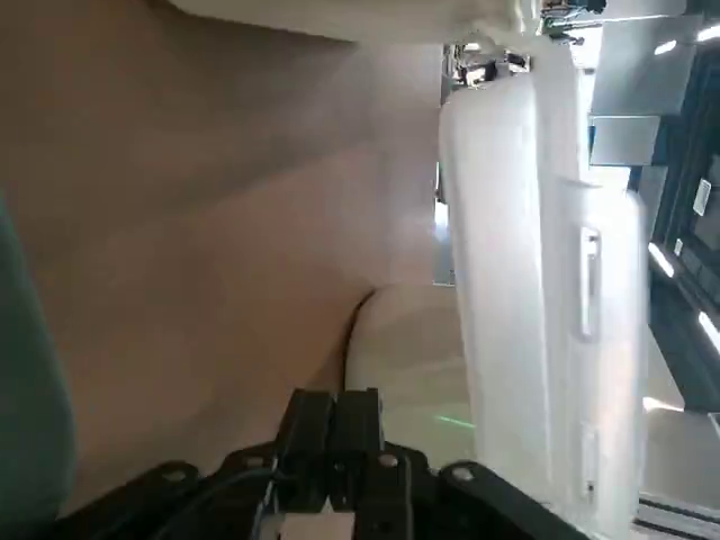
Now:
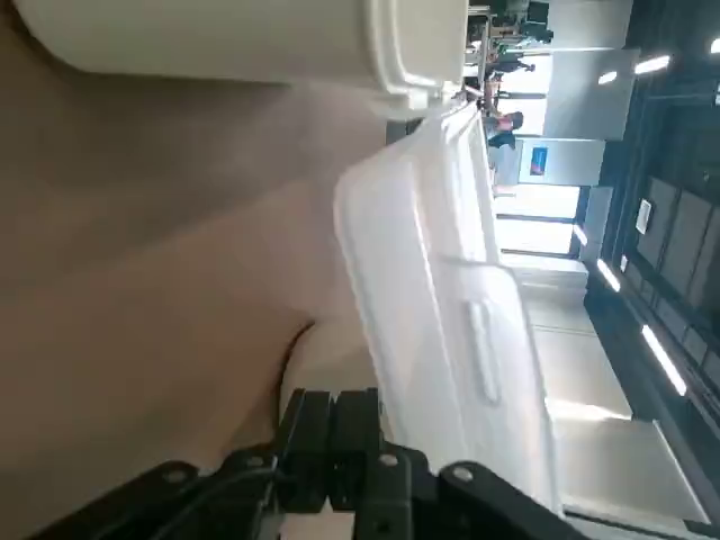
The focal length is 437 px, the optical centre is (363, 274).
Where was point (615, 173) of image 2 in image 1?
[671, 151]
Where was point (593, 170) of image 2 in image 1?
[646, 148]
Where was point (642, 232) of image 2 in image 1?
[701, 214]
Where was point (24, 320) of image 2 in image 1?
[131, 258]
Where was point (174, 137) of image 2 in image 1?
[256, 89]
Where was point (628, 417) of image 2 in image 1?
[680, 409]
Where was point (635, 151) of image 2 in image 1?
[694, 126]
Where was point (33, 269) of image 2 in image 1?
[138, 209]
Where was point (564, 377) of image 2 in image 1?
hidden
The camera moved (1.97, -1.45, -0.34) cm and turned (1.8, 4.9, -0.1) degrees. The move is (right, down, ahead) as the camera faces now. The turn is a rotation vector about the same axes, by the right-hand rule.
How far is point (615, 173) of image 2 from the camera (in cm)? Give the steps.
Same point in image 1: (671, 151)
Lens distortion: small
With the camera's turn undone = (671, 151) rotated by (-1.8, -4.9, 0.1) degrees = (616, 172)
Disparity in x = 616 - 615 = 1 px, too small to triangulate
Depth by eye ≈ 642.1 cm
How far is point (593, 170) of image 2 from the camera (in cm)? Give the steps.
Same point in image 1: (646, 148)
Lens distortion: small
With the camera's turn undone = (646, 148) rotated by (-1.8, -4.9, 0.1) degrees = (594, 169)
Disparity in x = 594 - 593 = 1 px, too small to triangulate
Depth by eye ≈ 650.4 cm
